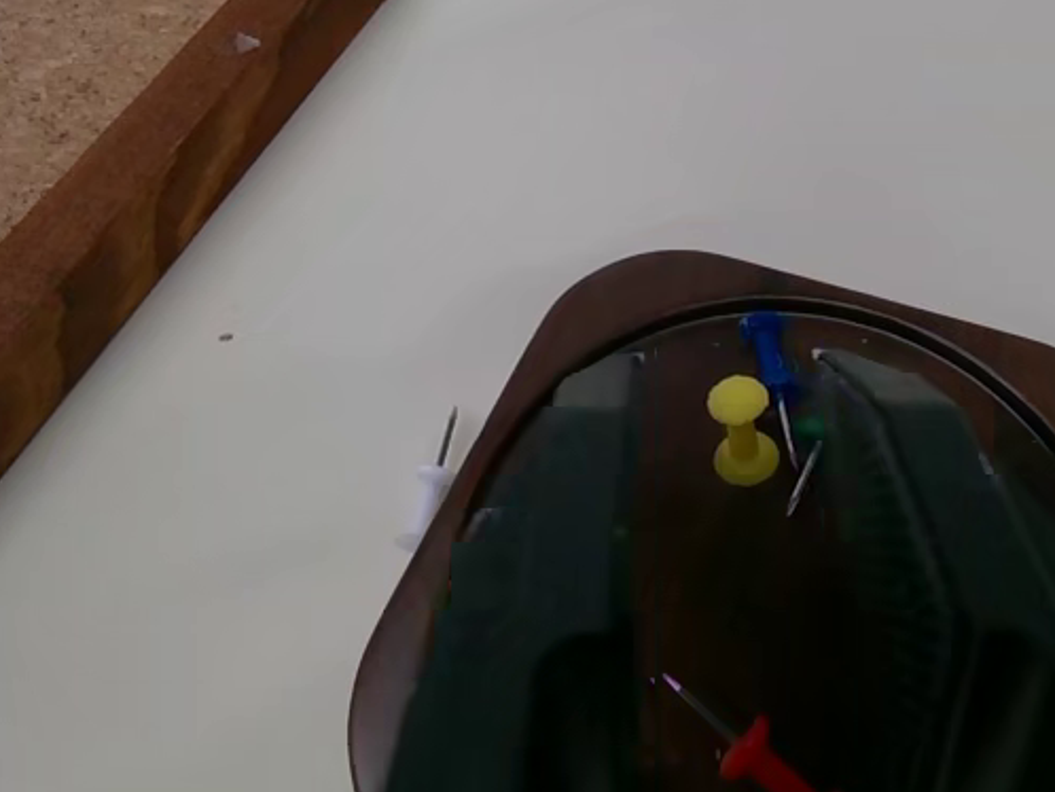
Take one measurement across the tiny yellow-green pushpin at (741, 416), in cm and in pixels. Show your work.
Physical size ≈ 1.5 cm
Edge pixels: (737, 375), (749, 485)
Size in pixels = √((749 - 737)² + (485 - 375)²) = 111 px
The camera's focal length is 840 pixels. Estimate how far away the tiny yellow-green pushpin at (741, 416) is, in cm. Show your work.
Distance = focal length × physical size / size in pixels = 840 × 1.5 / 111 = 11.4 cm
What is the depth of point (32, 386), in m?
0.137
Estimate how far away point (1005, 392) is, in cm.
12.1
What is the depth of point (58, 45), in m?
0.179
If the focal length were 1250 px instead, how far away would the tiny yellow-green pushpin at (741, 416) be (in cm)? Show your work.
Distance = focal length × physical size / size in pixels = 1250 × 1.5 / 111 = 16.9 cm
